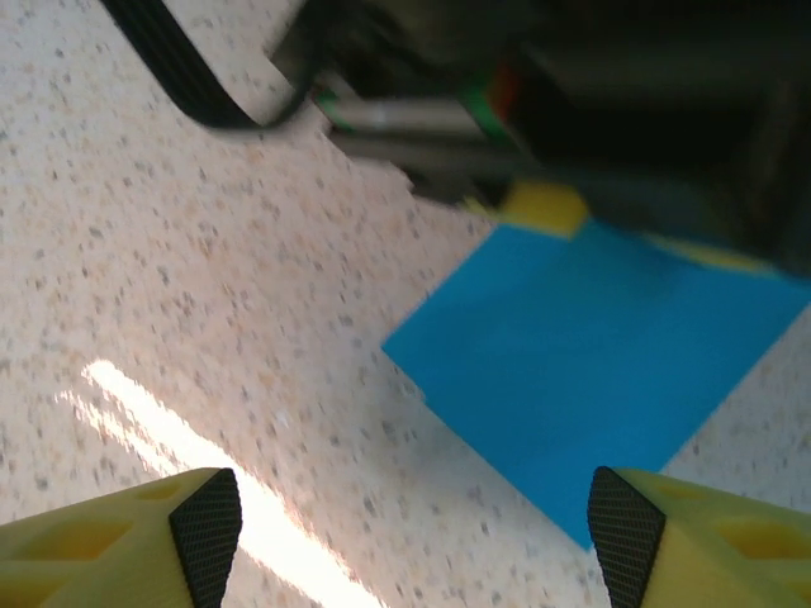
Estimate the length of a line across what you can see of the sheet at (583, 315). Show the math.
True size ≈ 9.6 cm
Opposite edges: (492, 234), (703, 422)
Size in pixels = sqrt((703 - 492)^2 + (422 - 234)^2) = 283 px
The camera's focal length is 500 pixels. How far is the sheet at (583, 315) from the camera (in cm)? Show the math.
Distance from the camera = focal length * true size / size in pixels = 500 * 9.6 / 283 = 17.0 cm
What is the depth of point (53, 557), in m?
0.066
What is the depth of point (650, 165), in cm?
5.4
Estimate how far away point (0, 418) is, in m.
0.162
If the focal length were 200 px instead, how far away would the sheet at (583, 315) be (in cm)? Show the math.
Distance from the camera = focal length * true size / size in pixels = 200 * 9.6 / 283 = 6.8 cm
